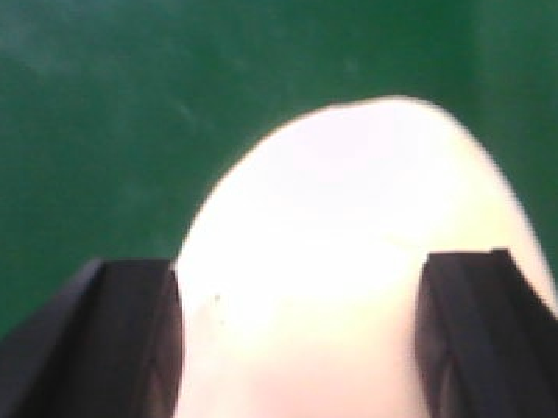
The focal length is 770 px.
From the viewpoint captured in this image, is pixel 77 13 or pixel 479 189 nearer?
pixel 479 189

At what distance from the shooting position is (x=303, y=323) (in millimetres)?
131

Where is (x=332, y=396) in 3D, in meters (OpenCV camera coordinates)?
(0.009, 0.030, 0.128)

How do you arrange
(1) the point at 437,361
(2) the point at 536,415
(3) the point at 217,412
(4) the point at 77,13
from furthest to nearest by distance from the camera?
(4) the point at 77,13 > (3) the point at 217,412 > (1) the point at 437,361 > (2) the point at 536,415

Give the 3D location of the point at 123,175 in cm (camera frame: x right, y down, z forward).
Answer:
(-3.9, -0.8, 19.6)

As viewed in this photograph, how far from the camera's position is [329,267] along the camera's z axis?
0.433ft

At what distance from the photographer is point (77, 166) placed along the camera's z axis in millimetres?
195

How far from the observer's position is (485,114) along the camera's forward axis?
199 mm

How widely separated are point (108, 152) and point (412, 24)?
0.279ft

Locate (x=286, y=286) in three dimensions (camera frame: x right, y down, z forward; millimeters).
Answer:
(1, 13, 136)

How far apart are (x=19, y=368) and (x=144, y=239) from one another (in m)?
0.114

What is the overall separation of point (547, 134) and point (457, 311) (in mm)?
119

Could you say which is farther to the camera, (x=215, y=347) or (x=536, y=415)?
(x=215, y=347)

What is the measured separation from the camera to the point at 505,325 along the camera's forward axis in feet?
0.310

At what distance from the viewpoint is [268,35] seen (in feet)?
0.644

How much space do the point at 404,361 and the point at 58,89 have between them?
4.54 inches

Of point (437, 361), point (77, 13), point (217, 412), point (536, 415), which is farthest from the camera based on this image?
point (77, 13)

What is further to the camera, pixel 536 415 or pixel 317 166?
pixel 317 166

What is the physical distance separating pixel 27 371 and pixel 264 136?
0.123 m

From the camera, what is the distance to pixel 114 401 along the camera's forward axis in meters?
0.085

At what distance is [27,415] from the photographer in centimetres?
7.8

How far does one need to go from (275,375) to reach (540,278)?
62mm

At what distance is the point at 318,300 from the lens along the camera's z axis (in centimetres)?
13.1
